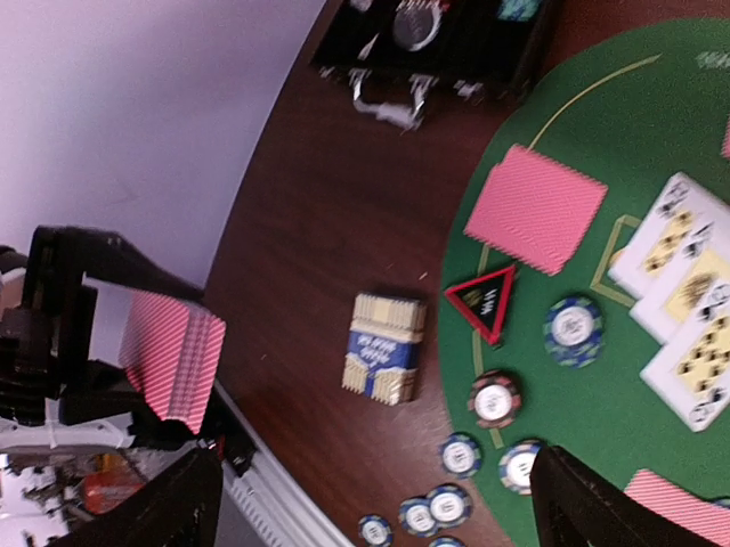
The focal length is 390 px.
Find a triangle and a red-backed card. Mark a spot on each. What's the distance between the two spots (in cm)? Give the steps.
Triangle: pixel (480, 299), depth ~ 29.1 cm
Red-backed card: pixel (536, 207), depth ~ 28.0 cm
Difference across the image ~ 8.3 cm
Depth difference = 29.1 - 28.0 = 1.1 cm
Distance = sqrt(difference across the image**2 + depth difference**2) = sqrt(8.3**2 + 1.1**2) = 8.4 cm
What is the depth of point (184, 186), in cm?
55.7
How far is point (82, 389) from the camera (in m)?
0.171
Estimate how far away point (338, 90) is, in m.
0.460
